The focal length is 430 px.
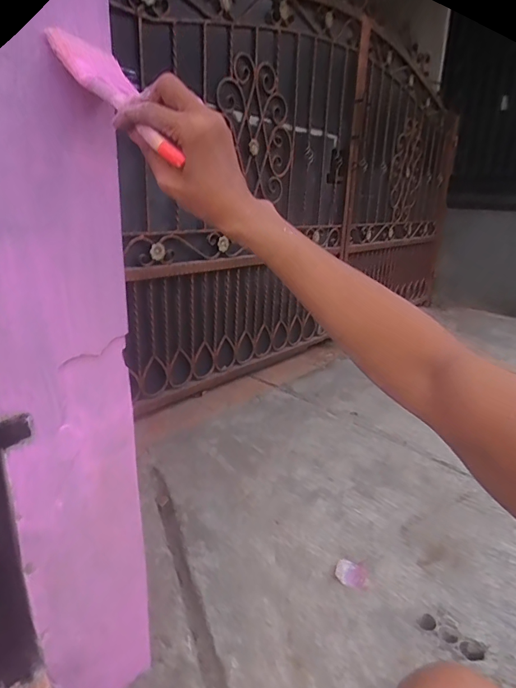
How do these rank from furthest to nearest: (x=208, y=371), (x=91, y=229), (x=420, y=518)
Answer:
(x=208, y=371) → (x=420, y=518) → (x=91, y=229)

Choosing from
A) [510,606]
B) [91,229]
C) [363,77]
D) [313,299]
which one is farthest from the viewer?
[363,77]

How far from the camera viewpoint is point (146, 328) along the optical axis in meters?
1.47

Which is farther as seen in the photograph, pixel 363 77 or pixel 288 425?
pixel 363 77

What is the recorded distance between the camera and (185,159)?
1.131ft

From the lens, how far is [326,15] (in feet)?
5.75

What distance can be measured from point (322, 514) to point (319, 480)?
140 mm

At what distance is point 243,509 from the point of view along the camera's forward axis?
3.871 feet

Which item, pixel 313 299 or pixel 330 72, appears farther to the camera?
pixel 330 72

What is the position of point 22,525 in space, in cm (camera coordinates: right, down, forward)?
(-27.1, 20.8, 49.3)

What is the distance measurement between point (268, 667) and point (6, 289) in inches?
30.66

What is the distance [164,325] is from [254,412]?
0.48 meters

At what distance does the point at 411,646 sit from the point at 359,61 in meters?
2.28

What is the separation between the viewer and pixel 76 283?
0.46 meters

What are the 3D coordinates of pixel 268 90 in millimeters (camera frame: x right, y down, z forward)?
(39, -903, 1529)

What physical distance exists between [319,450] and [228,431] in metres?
0.32

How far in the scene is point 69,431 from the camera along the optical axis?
507 millimetres

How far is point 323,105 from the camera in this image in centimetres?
189.9

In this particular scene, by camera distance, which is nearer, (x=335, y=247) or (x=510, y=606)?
(x=510, y=606)

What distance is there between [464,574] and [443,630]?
17.0 cm

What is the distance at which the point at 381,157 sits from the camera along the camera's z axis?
7.987ft

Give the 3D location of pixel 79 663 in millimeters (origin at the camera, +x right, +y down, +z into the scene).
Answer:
(-252, 451, 607)

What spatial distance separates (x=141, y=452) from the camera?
1.38 metres
